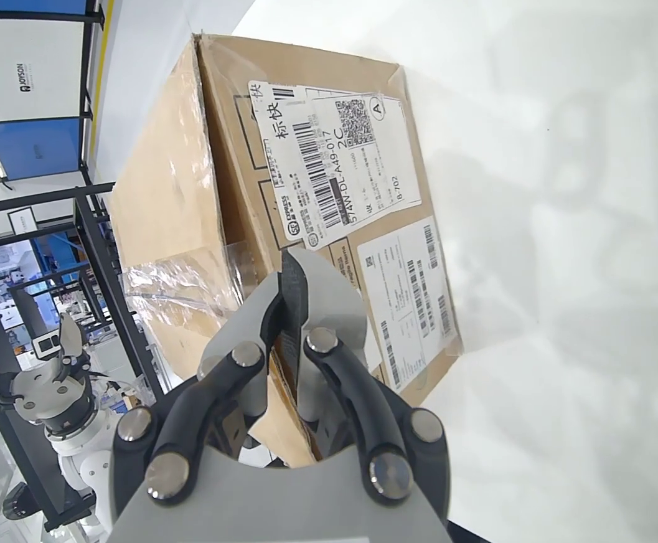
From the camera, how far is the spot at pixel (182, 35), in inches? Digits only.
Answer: 57.2
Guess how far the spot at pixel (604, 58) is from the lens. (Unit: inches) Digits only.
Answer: 5.7
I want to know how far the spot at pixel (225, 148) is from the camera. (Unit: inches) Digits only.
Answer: 4.8
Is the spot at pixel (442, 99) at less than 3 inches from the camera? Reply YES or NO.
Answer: NO
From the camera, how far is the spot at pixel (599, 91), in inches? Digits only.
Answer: 6.0
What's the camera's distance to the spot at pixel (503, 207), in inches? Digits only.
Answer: 8.1
